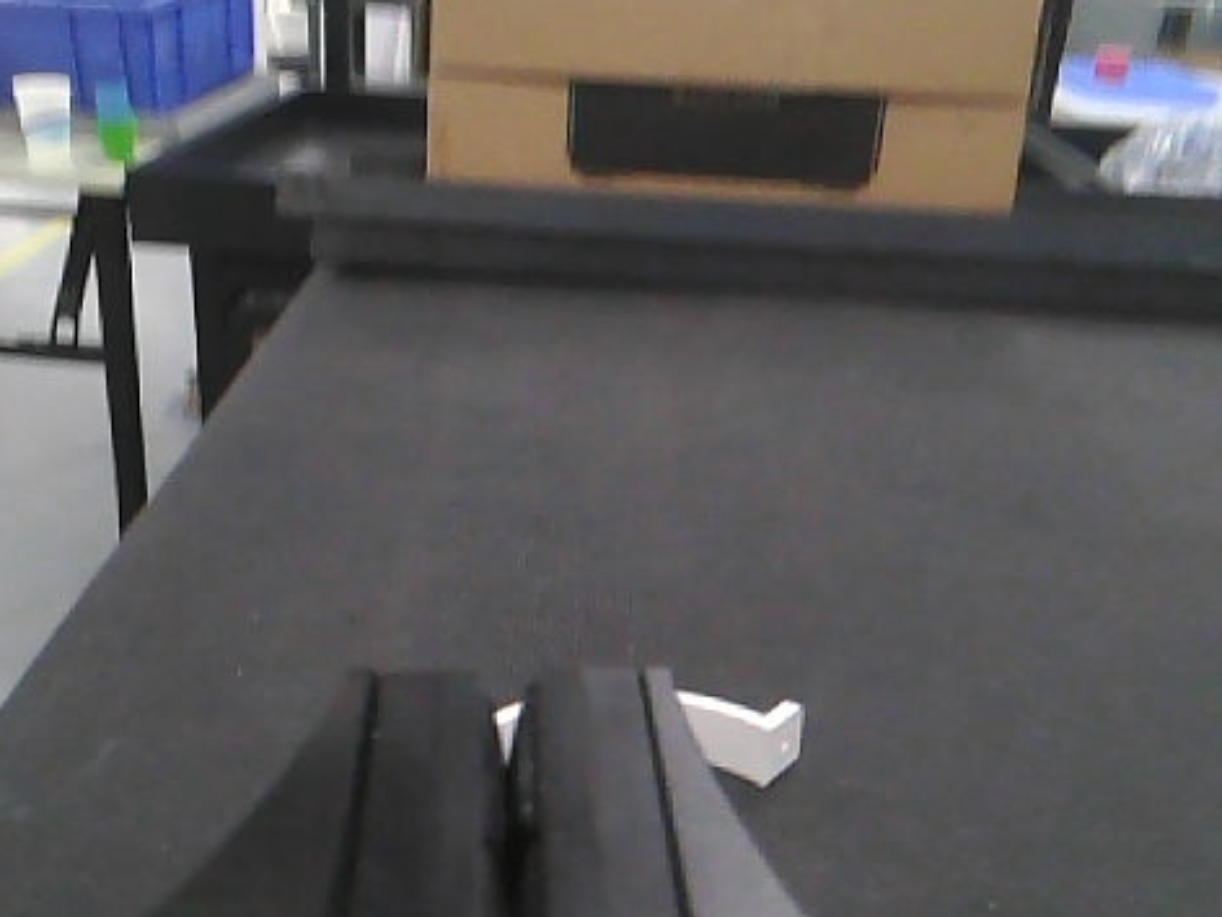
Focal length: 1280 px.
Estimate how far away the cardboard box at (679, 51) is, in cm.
99.7
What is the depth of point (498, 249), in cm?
105.6
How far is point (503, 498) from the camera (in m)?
0.697
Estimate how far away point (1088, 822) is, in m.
0.471
